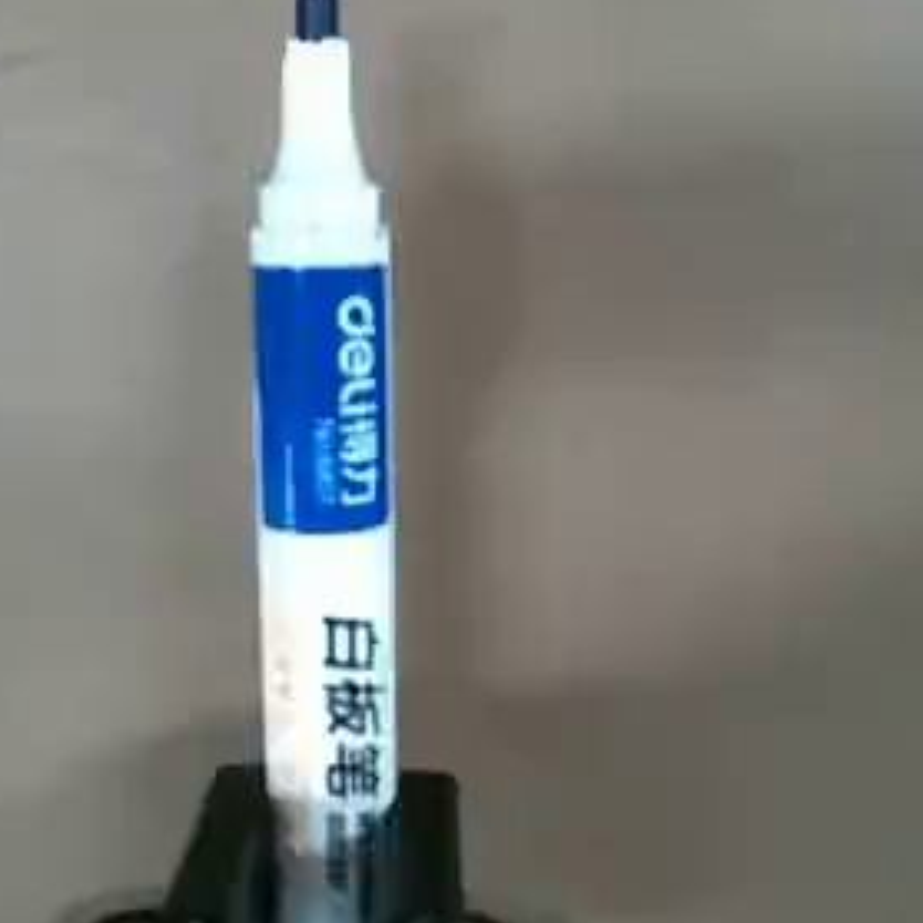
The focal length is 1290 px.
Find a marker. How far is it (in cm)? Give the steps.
Pixel: (323, 446)
Edges: (259, 576), (391, 572)
Apparent span = √((391 − 259)² + (576 − 572)²) = 132 px
Real span ≈ 1.4 cm
Distance = focal length × real span / apparent span = 1290 × 1.4 / 132 = 13.7 cm
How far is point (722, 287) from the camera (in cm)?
17.1
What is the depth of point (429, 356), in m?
0.173
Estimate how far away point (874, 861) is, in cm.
18.2
